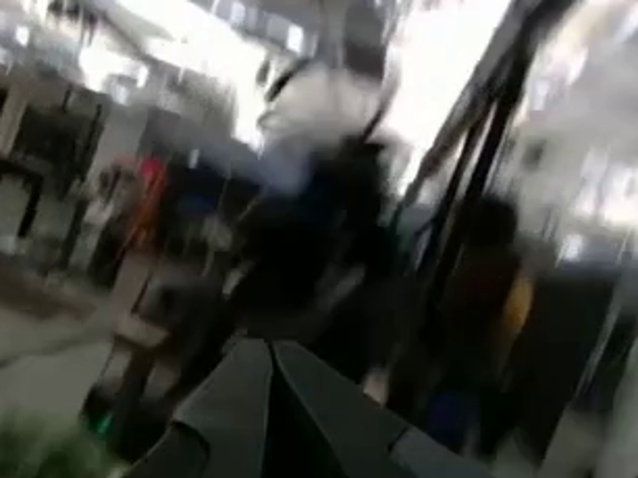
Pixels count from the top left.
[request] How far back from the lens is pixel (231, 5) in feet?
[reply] About 16.4 ft from the camera.
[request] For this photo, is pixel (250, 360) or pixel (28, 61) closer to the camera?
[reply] Pixel (250, 360).
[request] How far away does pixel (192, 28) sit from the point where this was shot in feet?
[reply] 16.5 ft or so.
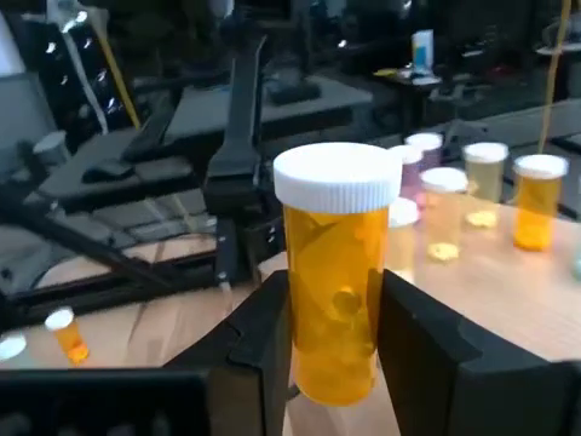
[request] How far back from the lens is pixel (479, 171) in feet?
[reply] About 0.9 ft from the camera.
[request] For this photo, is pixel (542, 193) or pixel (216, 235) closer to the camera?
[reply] Pixel (542, 193).
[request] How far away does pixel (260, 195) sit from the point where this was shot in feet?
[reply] 1.6 ft or so.
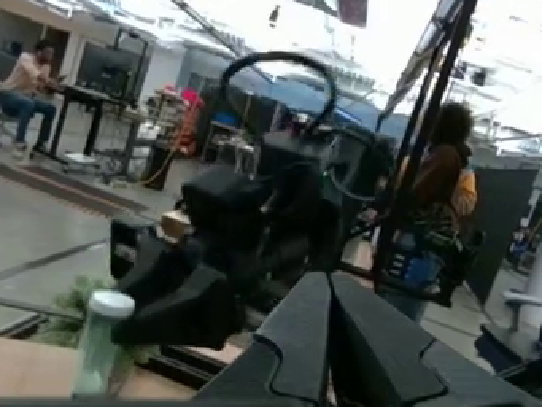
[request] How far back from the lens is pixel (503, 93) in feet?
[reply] About 15.8 ft from the camera.
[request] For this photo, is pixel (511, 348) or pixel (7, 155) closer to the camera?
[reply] Pixel (511, 348).
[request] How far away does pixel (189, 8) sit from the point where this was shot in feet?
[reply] 16.6 ft or so.
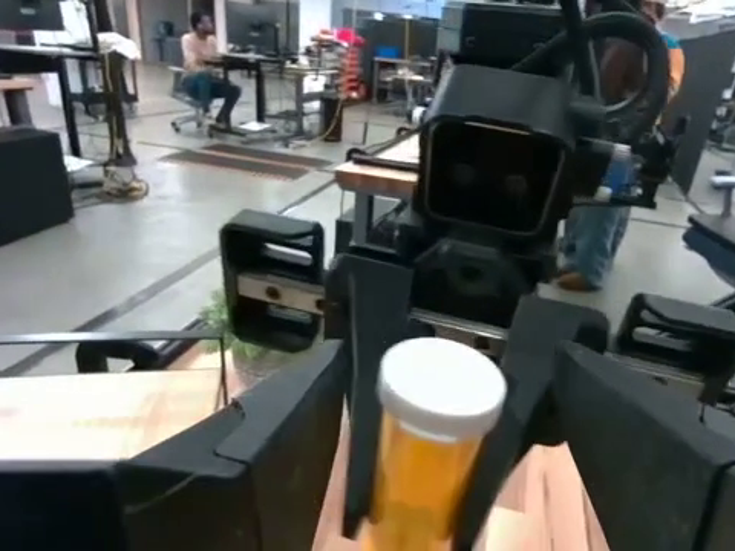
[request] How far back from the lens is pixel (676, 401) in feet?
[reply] About 0.2 ft from the camera.
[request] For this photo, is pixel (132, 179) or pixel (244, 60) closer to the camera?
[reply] Pixel (132, 179).
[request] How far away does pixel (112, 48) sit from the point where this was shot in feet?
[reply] 13.0 ft or so.
